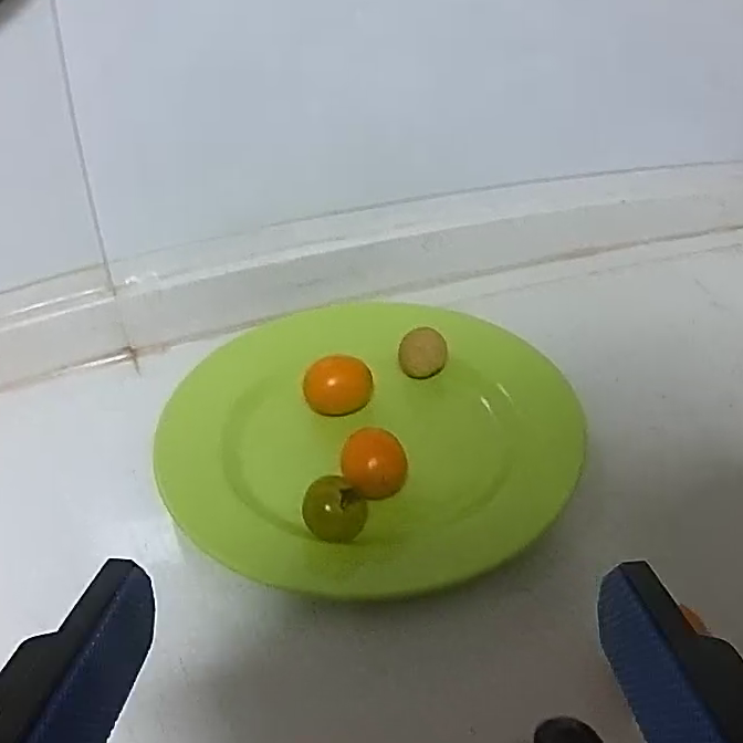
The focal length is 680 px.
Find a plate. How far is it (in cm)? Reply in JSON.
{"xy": [495, 524], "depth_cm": 29.0}
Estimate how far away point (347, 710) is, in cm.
23.8
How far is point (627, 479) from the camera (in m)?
0.33
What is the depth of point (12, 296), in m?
0.39
